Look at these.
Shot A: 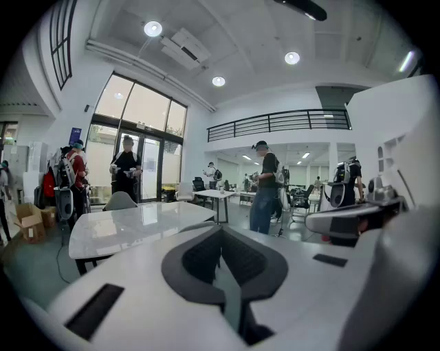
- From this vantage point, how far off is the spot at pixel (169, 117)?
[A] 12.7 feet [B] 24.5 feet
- A
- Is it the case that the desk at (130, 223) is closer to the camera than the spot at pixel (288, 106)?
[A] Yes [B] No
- A
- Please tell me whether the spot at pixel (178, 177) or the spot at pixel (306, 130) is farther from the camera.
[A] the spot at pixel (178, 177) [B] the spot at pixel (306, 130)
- A
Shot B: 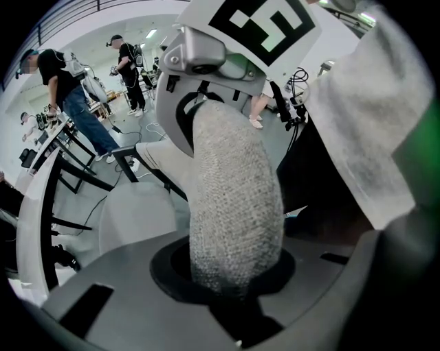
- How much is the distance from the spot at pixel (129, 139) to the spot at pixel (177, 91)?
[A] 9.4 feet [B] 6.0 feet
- B
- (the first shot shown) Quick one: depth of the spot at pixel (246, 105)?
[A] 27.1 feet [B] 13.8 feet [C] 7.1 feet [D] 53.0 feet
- B
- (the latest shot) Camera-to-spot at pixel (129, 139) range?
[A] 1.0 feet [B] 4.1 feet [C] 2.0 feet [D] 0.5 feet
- B
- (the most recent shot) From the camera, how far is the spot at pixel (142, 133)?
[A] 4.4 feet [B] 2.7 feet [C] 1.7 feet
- A
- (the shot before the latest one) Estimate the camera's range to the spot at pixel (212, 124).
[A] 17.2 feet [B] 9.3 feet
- A
